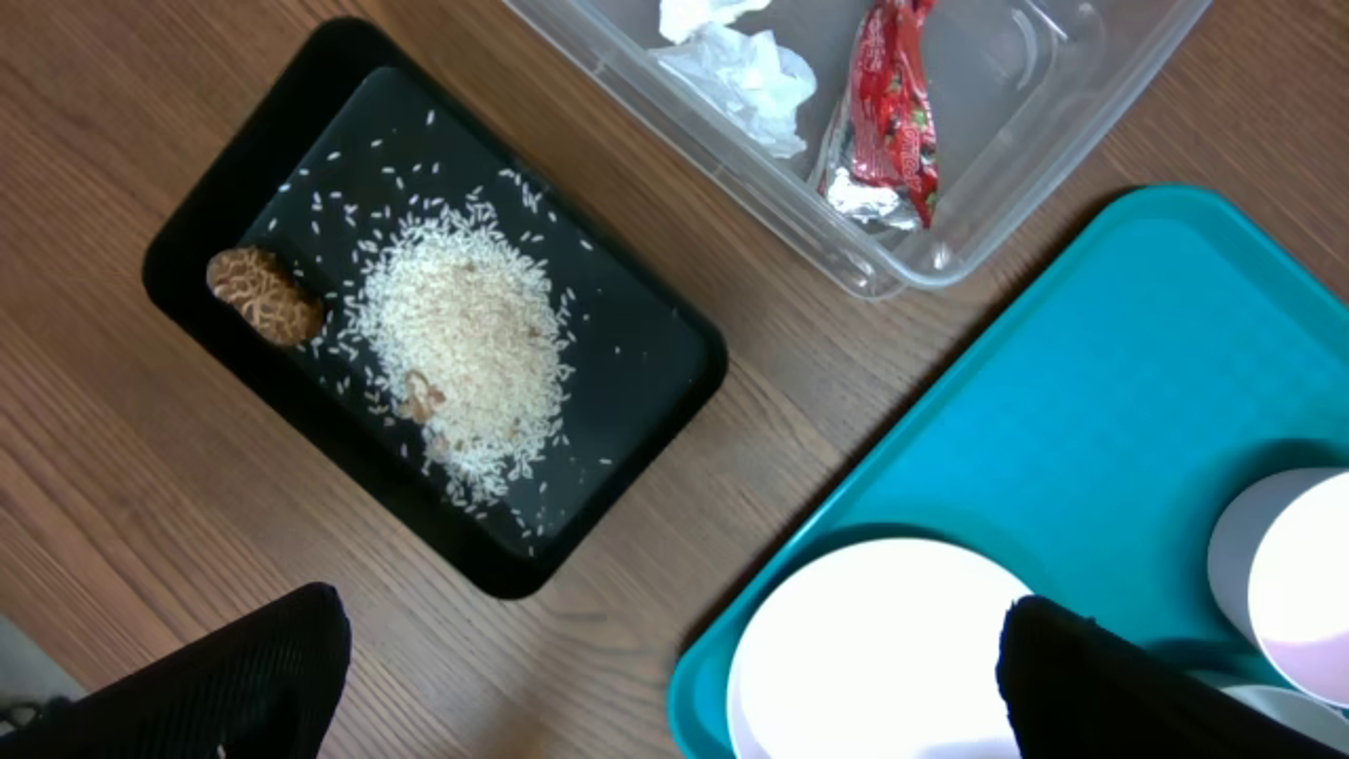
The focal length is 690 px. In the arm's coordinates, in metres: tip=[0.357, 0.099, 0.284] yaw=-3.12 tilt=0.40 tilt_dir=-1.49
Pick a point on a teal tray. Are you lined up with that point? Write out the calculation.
Teal tray: at (1145, 391)
Spot straight below the gripper: (687, 412)
Offset right in the image: about 0.249 m
Offset up in the image: about 0.015 m
Image right, in the arm's axes = (cos(yaw), sin(yaw)) = (cos(-3.12), sin(-3.12)) = (-1.000, -0.022)
Image up, in the arm's axes = (-sin(yaw), cos(yaw)) = (0.022, -1.000)
Move = offset right * image right + offset up * image up = 0.249 * (-1.000, -0.022) + 0.015 * (0.022, -1.000) = (-0.249, -0.020) m
Target = tip + move = (0.357, 0.099) + (-0.249, -0.020) = (0.108, 0.079) m
Distance to move = sqrt((-0.249)^2 + (-0.020)^2) = 0.250 m
Lined up (within 0.02 m)? 0.250 >= 0.02, so no
